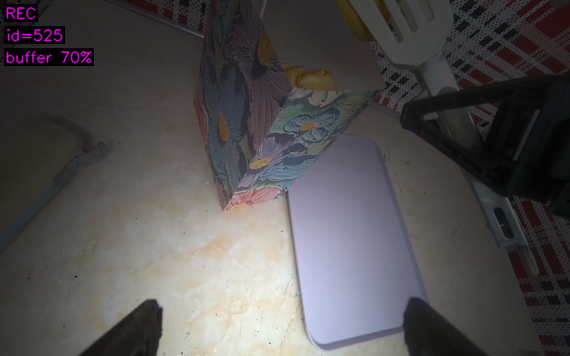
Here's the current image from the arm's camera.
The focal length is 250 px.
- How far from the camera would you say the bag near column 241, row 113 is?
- approximately 10.8 in
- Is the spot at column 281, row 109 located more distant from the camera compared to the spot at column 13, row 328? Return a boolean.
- false
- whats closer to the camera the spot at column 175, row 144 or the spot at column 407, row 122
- the spot at column 407, row 122
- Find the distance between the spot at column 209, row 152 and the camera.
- approximately 16.3 in
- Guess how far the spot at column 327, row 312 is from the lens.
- approximately 16.0 in
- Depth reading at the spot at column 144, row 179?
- approximately 14.8 in
